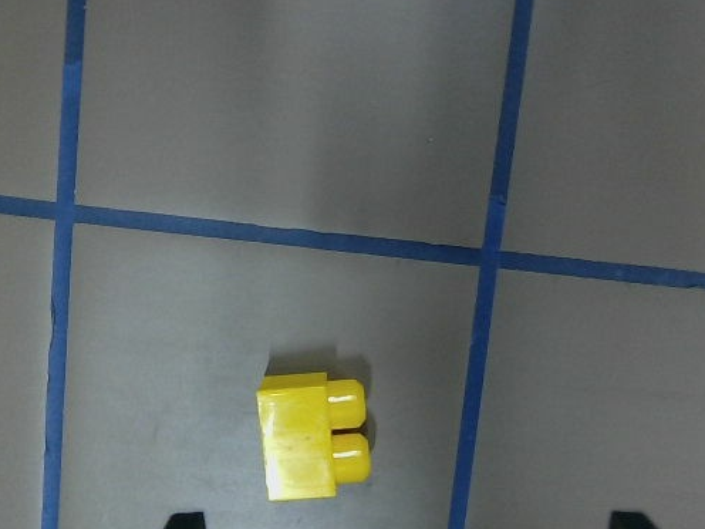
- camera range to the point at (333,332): 37.6 centimetres
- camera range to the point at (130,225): 37.1 centimetres
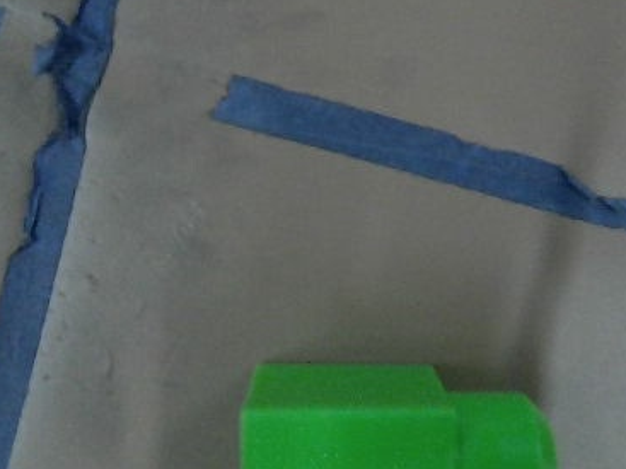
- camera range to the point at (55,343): 17.2 centimetres
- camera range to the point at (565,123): 16.5 centimetres
